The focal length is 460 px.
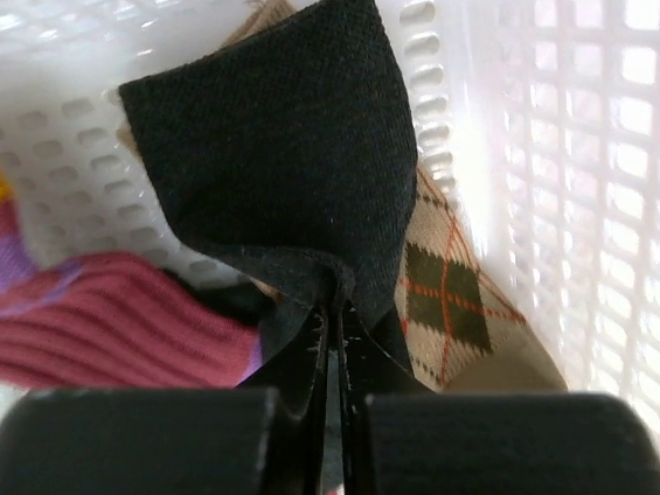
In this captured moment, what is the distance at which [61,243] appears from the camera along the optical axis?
6.44 inches

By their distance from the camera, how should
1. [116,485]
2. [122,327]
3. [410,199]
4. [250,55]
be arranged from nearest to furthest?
[116,485]
[250,55]
[410,199]
[122,327]

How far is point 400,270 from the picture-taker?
0.552ft

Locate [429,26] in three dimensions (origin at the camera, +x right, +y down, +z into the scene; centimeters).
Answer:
(3.0, -6.7, 13.6)

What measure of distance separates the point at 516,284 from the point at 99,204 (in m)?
0.150

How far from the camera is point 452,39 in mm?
136

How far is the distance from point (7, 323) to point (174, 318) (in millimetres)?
51

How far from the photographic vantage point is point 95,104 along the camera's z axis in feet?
0.460

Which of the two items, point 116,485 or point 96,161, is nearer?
point 116,485

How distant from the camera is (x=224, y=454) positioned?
31 mm

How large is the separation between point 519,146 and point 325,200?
0.060 m

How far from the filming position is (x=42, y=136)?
0.143 m

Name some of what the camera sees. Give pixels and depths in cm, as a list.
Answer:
- tan argyle sock [457, 291]: 17.5 cm
- white basket [568, 110]: 10.9 cm
- maroon ribbed sock [102, 333]: 16.3 cm
- black sock [270, 145]: 12.8 cm

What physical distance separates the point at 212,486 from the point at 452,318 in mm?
161

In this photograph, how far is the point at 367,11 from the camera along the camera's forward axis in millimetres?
117

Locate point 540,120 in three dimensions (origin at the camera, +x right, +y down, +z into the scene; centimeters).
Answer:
(5.6, -3.4, 12.0)

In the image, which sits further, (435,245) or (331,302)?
(435,245)

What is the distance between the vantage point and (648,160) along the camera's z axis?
3.68 inches
